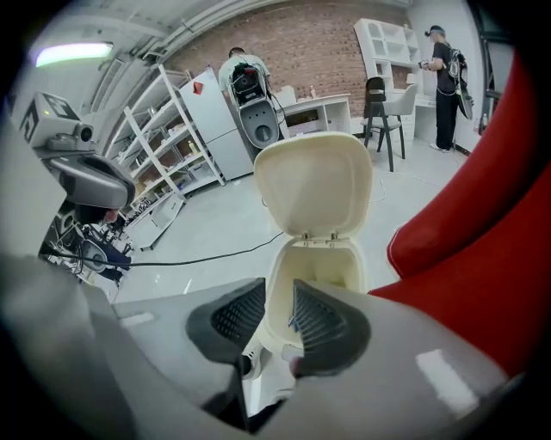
- Give the depth of pixel 243,204 relative to the camera. Round it.
- 136 cm.
- Estimate how far from the lens the raised lid at pixel 315,186 is. Round it.
- 20 cm.
- What's the camera's distance to pixel 275,153? Round it.
- 17 cm.
